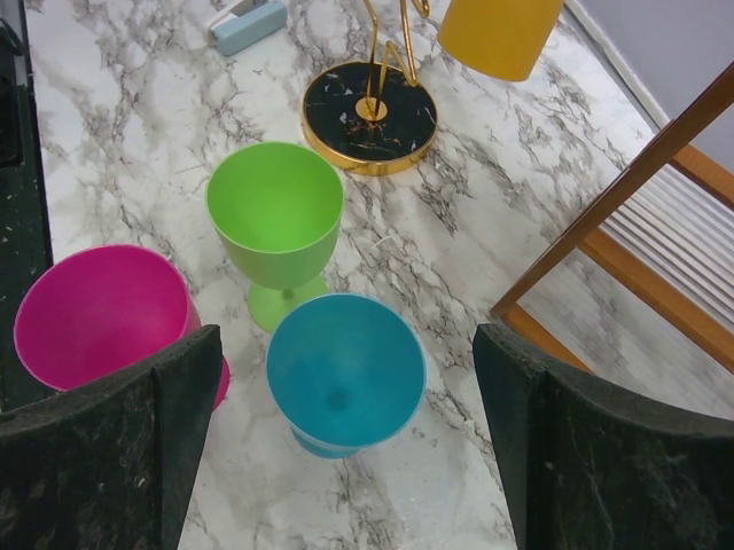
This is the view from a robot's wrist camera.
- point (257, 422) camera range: 37.5 centimeters.
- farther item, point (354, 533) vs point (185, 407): Point (354, 533).
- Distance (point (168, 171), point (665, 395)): 54.2 centimeters.
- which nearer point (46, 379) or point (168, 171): Point (46, 379).
